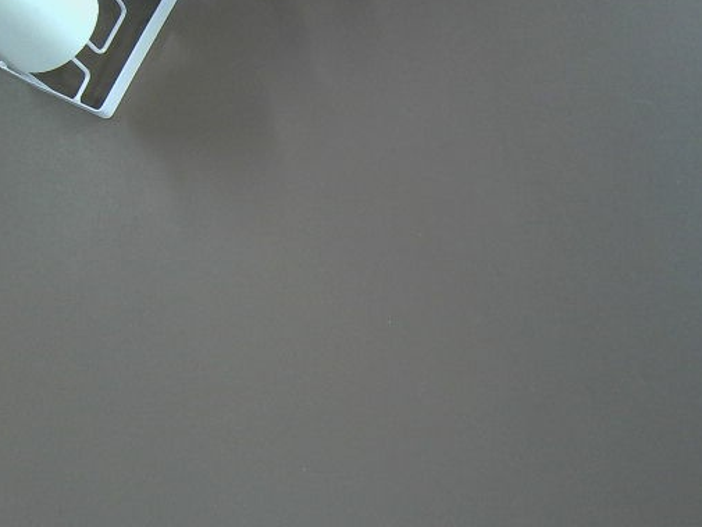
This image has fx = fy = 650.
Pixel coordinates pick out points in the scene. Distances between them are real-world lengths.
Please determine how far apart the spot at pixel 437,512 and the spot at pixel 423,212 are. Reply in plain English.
In the real scene, the spot at pixel 437,512 and the spot at pixel 423,212 are separated by 200 millimetres, point to point.
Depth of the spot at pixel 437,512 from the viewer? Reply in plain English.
The depth at the spot at pixel 437,512 is 413 millimetres.
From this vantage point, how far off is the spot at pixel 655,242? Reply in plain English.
The camera is separated from the spot at pixel 655,242 by 420 millimetres.
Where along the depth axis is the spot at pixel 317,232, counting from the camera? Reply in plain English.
Seen from the camera, the spot at pixel 317,232 lies at a depth of 463 millimetres.
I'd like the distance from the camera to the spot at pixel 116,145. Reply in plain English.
The camera is separated from the spot at pixel 116,145 by 506 millimetres.
